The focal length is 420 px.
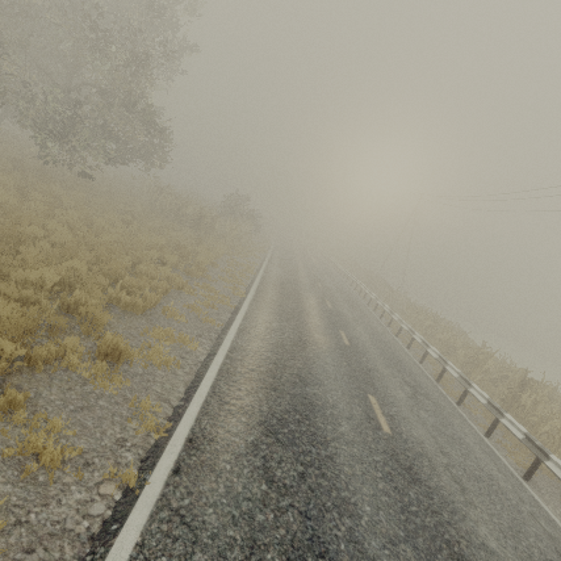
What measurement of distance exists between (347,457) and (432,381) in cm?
978

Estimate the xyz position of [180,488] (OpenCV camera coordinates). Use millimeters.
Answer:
(-1098, 2270, 4395)

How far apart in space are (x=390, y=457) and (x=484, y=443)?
5.08 m

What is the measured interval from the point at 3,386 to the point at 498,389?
1760 centimetres

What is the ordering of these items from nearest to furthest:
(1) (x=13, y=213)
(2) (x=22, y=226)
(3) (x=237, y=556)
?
(3) (x=237, y=556)
(2) (x=22, y=226)
(1) (x=13, y=213)

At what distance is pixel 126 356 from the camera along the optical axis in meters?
6.82

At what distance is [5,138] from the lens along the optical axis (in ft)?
86.5

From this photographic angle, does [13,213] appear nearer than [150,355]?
No

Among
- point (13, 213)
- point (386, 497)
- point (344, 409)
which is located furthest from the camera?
point (13, 213)

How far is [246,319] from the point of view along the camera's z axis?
11924 mm

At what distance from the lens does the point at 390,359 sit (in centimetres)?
1536

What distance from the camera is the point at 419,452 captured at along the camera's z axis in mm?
8272

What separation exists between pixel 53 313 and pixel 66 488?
4.08m

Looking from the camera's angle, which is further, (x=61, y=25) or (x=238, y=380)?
(x=61, y=25)

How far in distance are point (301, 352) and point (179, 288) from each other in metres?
4.06

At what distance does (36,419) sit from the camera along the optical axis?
4.36 meters

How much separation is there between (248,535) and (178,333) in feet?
17.9

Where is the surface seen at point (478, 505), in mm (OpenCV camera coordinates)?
(3284, 3796, 7333)

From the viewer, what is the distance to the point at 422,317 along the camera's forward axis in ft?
81.0

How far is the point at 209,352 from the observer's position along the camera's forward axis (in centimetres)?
869

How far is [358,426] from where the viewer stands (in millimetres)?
8078

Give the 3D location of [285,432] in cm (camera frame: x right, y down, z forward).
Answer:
(6, 241, 657)

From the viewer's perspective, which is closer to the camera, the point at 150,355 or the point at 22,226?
the point at 150,355
